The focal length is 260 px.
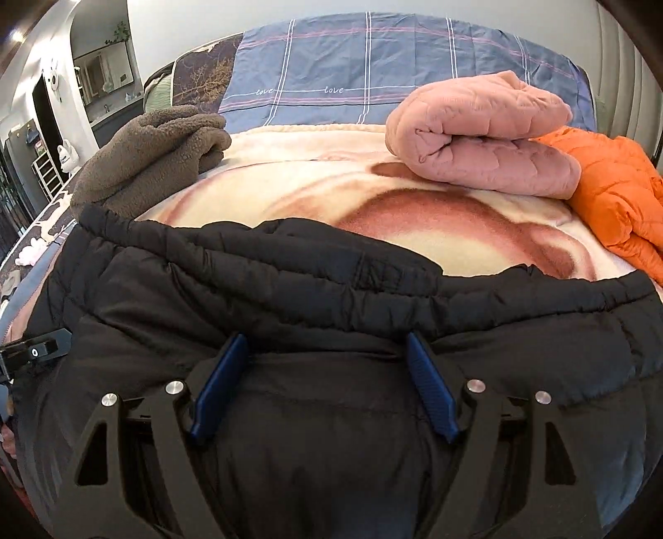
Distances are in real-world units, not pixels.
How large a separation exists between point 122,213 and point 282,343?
351 mm

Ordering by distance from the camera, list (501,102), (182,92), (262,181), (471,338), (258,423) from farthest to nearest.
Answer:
(182,92), (262,181), (501,102), (471,338), (258,423)

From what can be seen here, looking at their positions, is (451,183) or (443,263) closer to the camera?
(443,263)

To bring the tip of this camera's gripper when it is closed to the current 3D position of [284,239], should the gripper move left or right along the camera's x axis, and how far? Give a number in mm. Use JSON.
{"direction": "left", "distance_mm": 23}

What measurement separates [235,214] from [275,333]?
161 millimetres

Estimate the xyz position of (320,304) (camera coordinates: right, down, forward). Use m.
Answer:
(-0.003, 0.016, 0.118)

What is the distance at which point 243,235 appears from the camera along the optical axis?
133mm

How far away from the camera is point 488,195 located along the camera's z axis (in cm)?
21.3

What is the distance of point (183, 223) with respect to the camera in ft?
0.794

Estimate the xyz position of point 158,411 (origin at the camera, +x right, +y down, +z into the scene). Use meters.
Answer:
(-0.055, 0.046, 0.061)

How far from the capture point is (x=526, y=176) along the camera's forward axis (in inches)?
7.62

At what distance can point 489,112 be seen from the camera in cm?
17.3

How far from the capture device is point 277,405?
0.296ft

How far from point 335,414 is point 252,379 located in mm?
41

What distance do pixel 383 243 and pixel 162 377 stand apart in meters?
0.135

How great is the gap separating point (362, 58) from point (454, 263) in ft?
3.001

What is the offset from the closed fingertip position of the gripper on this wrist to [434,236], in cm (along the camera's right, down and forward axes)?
(8.5, -6.4, 6.0)

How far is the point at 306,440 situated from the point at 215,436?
3.4 cm

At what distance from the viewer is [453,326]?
0.381 ft

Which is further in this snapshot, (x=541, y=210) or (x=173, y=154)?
(x=173, y=154)

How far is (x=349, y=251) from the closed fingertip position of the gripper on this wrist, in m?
0.047

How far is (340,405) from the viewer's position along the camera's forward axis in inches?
3.56

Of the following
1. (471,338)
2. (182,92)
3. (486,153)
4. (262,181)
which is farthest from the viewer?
(182,92)

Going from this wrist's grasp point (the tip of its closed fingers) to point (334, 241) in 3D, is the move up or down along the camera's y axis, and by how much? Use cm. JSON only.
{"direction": "up", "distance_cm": 5.2}

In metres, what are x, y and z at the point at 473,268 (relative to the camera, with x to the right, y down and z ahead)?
(0.108, -0.001, 0.166)

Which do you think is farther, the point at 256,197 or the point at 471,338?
the point at 256,197

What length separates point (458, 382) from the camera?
7.8cm
